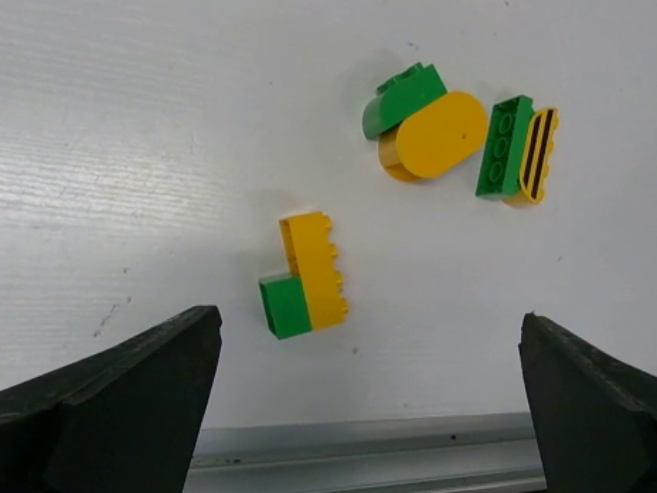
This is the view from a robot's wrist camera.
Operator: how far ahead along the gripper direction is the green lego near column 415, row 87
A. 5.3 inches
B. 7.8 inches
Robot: B
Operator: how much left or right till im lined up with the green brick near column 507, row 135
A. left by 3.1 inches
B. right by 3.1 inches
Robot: B
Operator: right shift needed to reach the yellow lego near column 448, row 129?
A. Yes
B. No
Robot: A
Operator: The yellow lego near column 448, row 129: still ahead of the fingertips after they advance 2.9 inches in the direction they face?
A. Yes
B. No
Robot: A
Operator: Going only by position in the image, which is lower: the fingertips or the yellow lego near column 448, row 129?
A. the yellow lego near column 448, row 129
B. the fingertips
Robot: B
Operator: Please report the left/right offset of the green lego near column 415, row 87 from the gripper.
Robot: right by 0.8 inches
